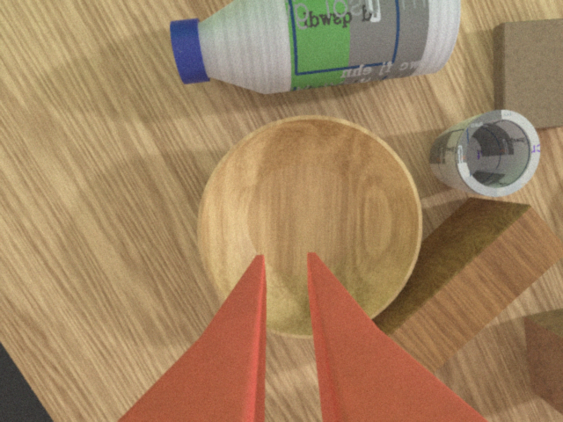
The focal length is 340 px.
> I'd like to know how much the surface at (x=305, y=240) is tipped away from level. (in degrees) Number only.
0
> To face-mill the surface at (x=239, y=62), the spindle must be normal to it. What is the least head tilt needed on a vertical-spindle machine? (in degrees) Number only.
45
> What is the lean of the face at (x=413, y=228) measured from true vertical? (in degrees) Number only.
10
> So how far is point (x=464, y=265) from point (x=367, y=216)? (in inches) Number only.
2
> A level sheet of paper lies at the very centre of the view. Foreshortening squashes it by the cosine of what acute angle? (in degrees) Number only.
8
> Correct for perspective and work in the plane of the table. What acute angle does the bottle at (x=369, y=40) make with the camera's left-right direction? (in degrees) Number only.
7
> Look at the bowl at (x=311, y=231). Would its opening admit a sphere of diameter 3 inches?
Yes.
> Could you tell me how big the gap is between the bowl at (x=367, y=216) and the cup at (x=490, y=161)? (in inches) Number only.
1
